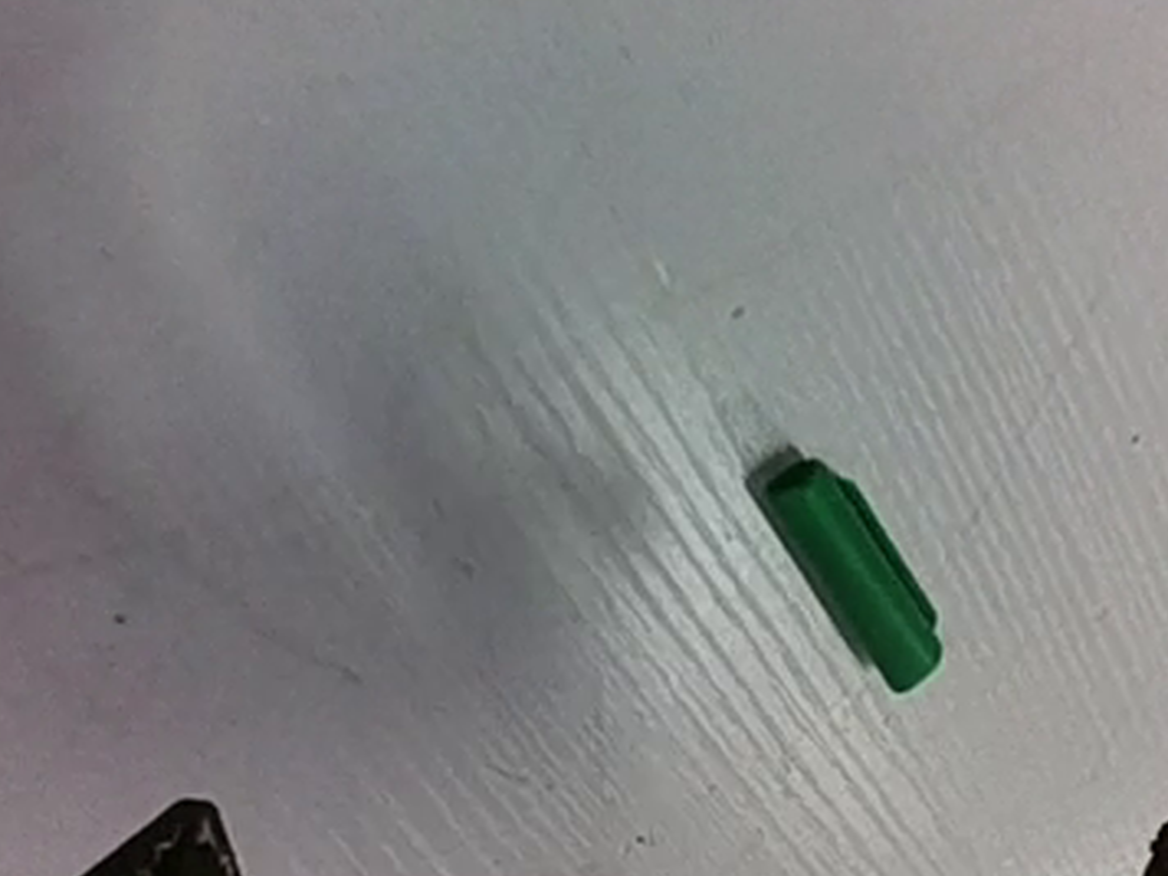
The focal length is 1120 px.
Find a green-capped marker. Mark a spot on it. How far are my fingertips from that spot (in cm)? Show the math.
Where the fingertips would meet: at (710, 866), depth ≈ 9.4 cm
Green-capped marker: at (871, 592), depth ≈ 17.5 cm
Ahead = object depth − fingertip depth = 17.5 − 9.4 = 8.1 cm
Right of the fingertips ≈ 2.6 cm
Down from the fingertips ≈ -0.5 cm
Straight-line distance = √(ahead² + right² + down²) = √(8.1² + 2.6² + (-0.5)²) = 8.5 cm
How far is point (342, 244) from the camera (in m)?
0.157
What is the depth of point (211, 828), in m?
0.087
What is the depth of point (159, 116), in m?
0.149
